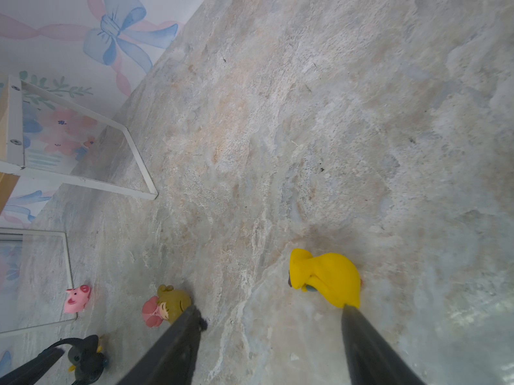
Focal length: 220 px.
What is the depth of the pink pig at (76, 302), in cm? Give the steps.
Real size ~ 4.6 cm
Edge pixels: (75, 312), (79, 287)
Size in the image = sqrt((79 - 75)**2 + (312 - 287)**2) = 25 px
Depth = focal length * real size / size in the image = 220 * 4.6 / 25 = 40.5 cm
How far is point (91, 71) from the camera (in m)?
0.441
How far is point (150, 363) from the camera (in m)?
0.061
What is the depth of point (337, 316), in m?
0.187
